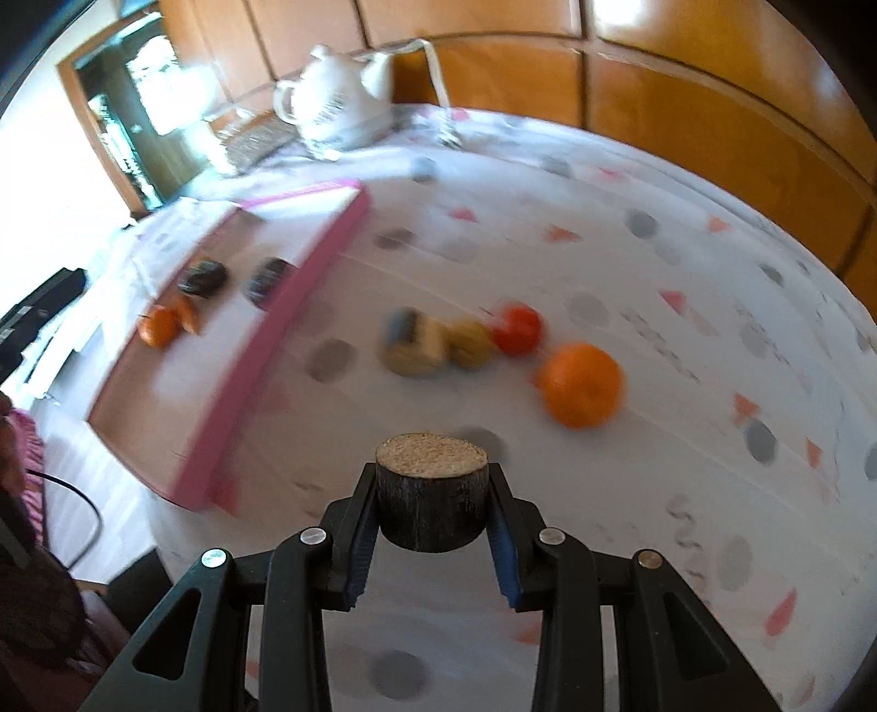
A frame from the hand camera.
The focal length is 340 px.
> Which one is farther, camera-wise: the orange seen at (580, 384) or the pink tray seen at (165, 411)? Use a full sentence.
Given the orange seen at (580, 384) and the pink tray seen at (165, 411), the farther one from the lens is the pink tray.
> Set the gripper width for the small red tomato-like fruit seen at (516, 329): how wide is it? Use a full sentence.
Width-wise, the small red tomato-like fruit seen at (516, 329) comes in at 2.7cm.
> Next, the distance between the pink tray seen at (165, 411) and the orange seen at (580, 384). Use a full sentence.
The direct distance between the pink tray seen at (165, 411) and the orange seen at (580, 384) works out to 28.1cm.
